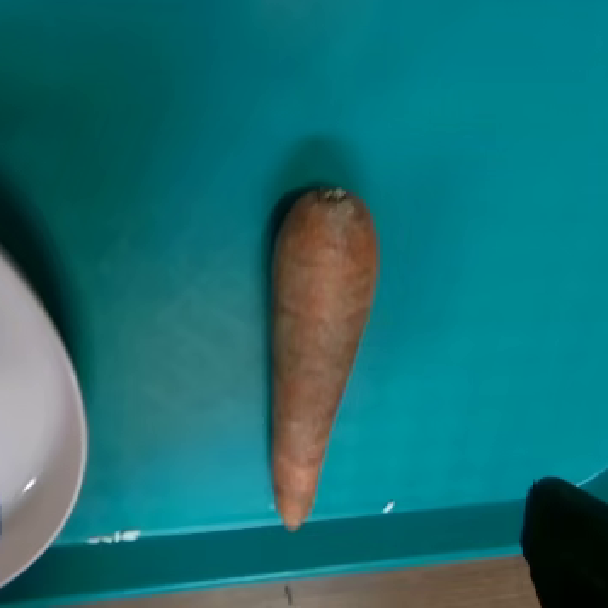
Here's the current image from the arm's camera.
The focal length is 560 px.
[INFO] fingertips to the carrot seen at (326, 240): right by 2 centimetres, then up by 3 centimetres, then forward by 6 centimetres
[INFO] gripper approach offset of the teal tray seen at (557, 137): 9 centimetres
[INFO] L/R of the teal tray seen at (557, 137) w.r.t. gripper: right
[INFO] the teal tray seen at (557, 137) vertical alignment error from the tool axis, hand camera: up by 5 centimetres
